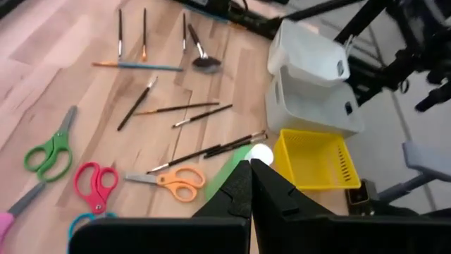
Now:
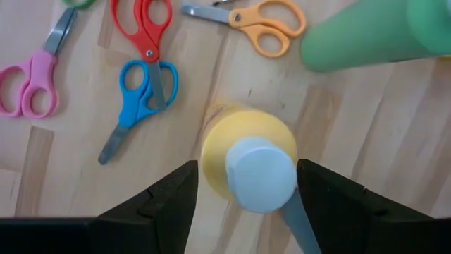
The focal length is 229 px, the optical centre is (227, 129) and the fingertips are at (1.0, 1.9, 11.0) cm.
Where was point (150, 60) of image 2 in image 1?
[98, 211]
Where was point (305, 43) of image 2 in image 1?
[206, 191]
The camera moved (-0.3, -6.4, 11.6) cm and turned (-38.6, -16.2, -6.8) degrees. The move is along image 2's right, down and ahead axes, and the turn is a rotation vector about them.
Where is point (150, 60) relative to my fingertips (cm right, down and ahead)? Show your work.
Same point in image 1: (98, 211)
Lens distortion: small
With the camera's turn undone = (98, 211) rotated by (38.6, 16.2, 6.8) degrees = (175, 39)
Shift in x = 175 − 150 = 25 px
Pixels from centre = 175 − 227 = -52 px
Depth = (focal length × move right − pixels from centre × move ahead) / shift = (229 × (-0.3) − (-52) × 11.6) / 25 = (-68.7 − (-603.2)) / 25 = 534.5 / 25 = 21.4 cm
Right of the camera = (x − centre x) × depth / focal length = (150 − 227) × 21.4 / 229 = -7.2 cm
Down from the camera = (y − centre y) × depth / focal length = (60 − 129) × 21.4 / 229 = -6.4 cm
From the fingertips = (right, down, depth) − fingertips = (-7.2, -6.4, 21.4) − (1.0, 1.9, 11.0) = (-8.2, -8.3, 10.4) cm
Between the fingers? no
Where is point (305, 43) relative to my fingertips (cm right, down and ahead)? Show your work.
Same point in image 1: (206, 191)
Lens distortion: small
With the camera's turn undone = (206, 191) rotated by (38.6, 16.2, 6.8) degrees = (277, 30)
Shift in x = 277 − 305 = -28 px
Pixels from centre = 277 − 227 = 50 px
Depth = (focal length × move right − pixels from centre × move ahead) / shift = (229 × (-0.3) − 50 × 11.6) / (-28) = (-68.7 − 580) / (-28) = -648.7 / (-28) = 23.2 cm
Right of the camera = (x − centre x) × depth / focal length = (305 − 227) × 23.2 / 229 = 7.9 cm
Down from the camera = (y − centre y) × depth / focal length = (43 − 129) × 23.2 / 229 = -8.7 cm
From the fingertips = (right, down, depth) − fingertips = (7.9, -8.7, 23.2) − (1.0, 1.9, 11.0) = (6.9, -10.6, 12.2) cm
Between the fingers? no
